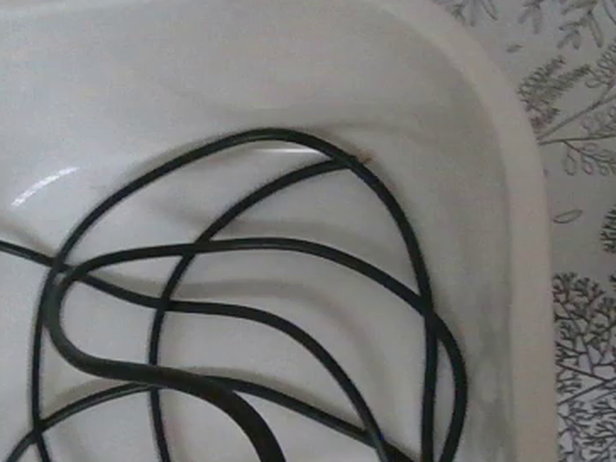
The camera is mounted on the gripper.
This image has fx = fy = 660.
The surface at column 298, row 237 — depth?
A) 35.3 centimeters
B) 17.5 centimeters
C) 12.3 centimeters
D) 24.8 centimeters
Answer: B)
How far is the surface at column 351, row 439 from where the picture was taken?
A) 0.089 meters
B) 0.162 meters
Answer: B)
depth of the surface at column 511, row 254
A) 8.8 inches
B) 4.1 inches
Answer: B)
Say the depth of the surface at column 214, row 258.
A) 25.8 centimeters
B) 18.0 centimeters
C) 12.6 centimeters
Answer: B)
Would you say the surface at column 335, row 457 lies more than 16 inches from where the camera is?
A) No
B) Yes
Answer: A)
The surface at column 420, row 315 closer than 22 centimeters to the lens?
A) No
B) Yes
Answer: B)
